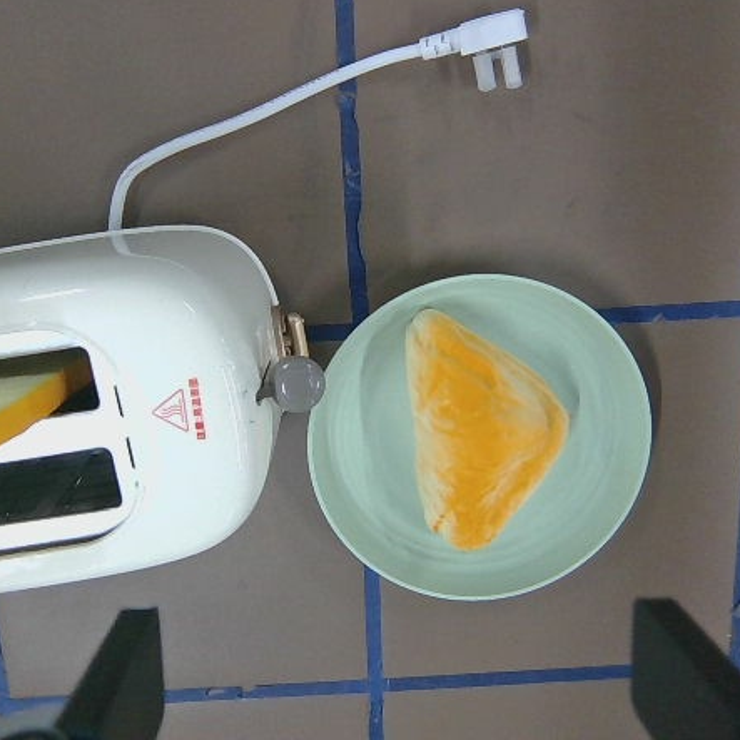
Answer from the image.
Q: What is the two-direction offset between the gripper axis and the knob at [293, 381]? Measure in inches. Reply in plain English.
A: The in-plane displacement from the gripper axis to the knob at [293, 381] amounts to 1.2in left and 1.0in up.
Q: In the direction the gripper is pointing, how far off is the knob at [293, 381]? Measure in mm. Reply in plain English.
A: Measured along the approach axis, the fingertips are short of the knob at [293, 381] by 166mm.
